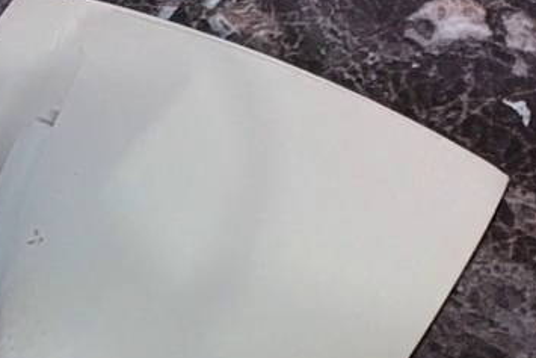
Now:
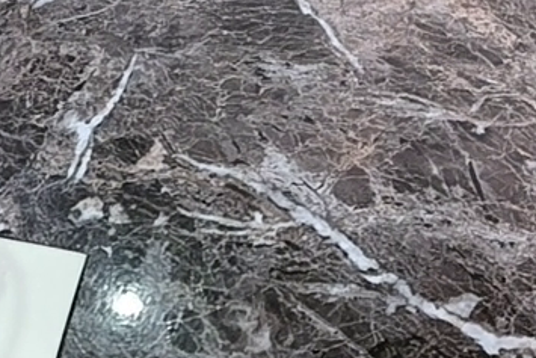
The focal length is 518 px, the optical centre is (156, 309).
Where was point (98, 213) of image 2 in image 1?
[479, 29]
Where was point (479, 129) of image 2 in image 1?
out of view
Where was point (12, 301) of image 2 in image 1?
[283, 216]
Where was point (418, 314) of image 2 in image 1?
out of view
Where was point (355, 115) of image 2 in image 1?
out of view
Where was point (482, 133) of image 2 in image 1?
out of view
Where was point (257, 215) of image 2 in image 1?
out of view
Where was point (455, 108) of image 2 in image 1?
out of view
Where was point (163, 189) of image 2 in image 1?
out of view
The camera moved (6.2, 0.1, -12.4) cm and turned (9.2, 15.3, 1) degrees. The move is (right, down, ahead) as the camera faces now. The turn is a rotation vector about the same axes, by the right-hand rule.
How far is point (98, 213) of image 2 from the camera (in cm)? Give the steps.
Match in image 1: (479, 29)
Lens distortion: too large to triangulate
Depth by eye ≈ 21.9 cm
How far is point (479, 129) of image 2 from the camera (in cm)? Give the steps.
Match in image 1: out of view, so can't triangulate
Depth by eye ≈ 16.9 cm
